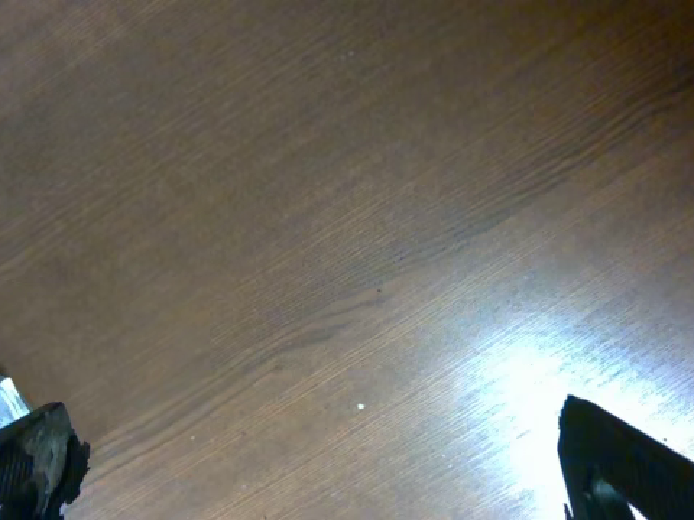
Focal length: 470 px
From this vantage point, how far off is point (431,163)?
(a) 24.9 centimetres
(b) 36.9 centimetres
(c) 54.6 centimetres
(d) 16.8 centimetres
b
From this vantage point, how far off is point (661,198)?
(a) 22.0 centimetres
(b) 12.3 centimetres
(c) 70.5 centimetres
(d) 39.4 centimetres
d
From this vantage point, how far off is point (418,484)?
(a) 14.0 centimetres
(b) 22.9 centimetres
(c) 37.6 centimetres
c
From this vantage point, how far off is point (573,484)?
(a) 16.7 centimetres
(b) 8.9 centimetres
b
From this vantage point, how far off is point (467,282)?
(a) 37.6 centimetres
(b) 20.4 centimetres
a
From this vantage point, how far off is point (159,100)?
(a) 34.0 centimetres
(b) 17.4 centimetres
a
